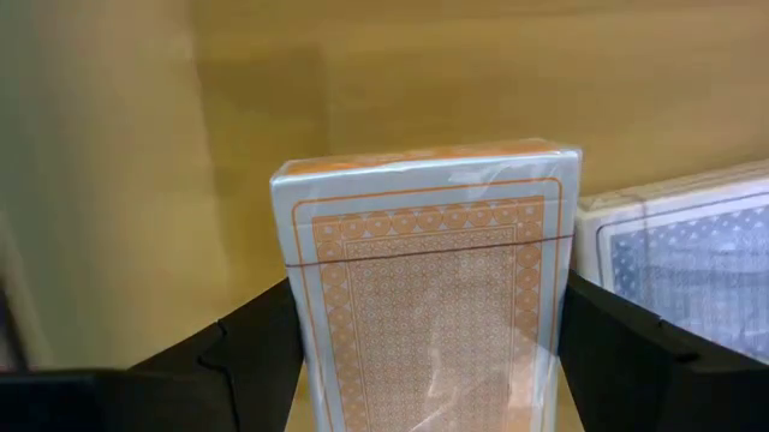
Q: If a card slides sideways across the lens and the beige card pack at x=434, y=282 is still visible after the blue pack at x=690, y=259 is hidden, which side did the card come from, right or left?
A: Right
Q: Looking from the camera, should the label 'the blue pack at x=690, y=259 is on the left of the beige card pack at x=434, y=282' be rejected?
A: Yes
